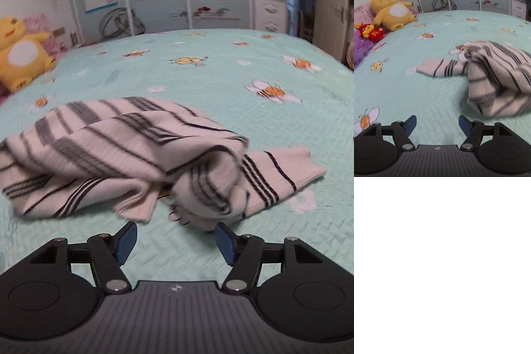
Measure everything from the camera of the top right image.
Give me the range from the camera to the big yellow plush toy at (393, 13).
Estimated at 748 mm.
Need depth of the mint bedspread at (411, 88) from the camera.
305 mm, roughly.
Okay, the spot at pixel (431, 110) versus the spot at pixel (373, 37): which one's closer to the camera?
The spot at pixel (431, 110).
If I'm looking through this camera, how far away is the spot at pixel (442, 20)?
Roughly 772 mm.
I'd like the distance from the camera to the spot at pixel (399, 15).
It's 802 mm away.
Answer this for the image: the spot at pixel (479, 104) closer to the camera than the spot at pixel (380, 160)? (yes/no)
No.
